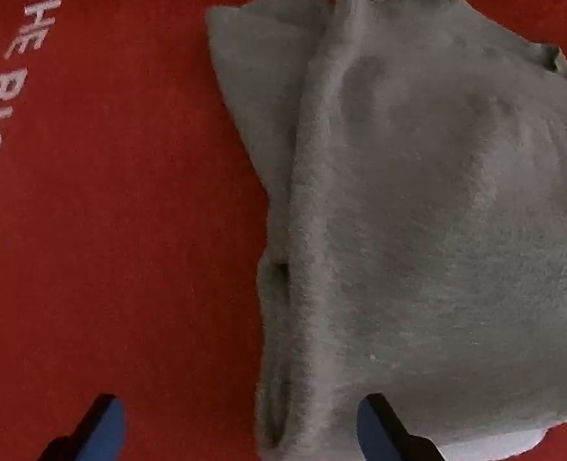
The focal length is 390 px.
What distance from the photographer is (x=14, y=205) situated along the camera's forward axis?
0.501ft

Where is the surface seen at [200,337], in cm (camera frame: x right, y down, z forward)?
(-3.2, 4.1, 14.5)

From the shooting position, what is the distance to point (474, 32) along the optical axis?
238 millimetres

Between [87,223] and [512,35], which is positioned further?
[512,35]

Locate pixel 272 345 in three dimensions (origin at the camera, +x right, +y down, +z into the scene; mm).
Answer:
(-3, 41, 136)

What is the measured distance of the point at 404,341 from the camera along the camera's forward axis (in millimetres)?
140

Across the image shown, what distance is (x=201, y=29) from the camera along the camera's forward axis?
0.21 meters

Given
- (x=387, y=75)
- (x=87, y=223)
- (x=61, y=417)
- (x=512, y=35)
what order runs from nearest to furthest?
(x=61, y=417)
(x=87, y=223)
(x=387, y=75)
(x=512, y=35)

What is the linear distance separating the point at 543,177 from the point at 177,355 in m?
0.22

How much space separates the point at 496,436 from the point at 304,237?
118 millimetres

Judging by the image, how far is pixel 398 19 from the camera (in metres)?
0.22

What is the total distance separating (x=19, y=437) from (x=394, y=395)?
0.15m

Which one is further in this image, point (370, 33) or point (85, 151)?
point (370, 33)

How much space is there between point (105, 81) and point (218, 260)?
12.1 centimetres

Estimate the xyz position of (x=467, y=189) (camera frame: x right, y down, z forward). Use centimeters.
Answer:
(8.8, -2.2, 17.5)

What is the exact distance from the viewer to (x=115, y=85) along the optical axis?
0.615 feet

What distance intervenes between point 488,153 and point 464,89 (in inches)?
2.12

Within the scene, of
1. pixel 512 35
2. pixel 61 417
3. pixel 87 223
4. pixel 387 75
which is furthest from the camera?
pixel 512 35

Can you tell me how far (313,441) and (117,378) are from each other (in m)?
0.08

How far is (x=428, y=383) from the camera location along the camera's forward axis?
0.14 metres

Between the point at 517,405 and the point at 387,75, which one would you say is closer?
the point at 517,405

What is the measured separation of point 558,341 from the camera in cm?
15.6

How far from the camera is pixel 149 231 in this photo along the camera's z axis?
159 mm
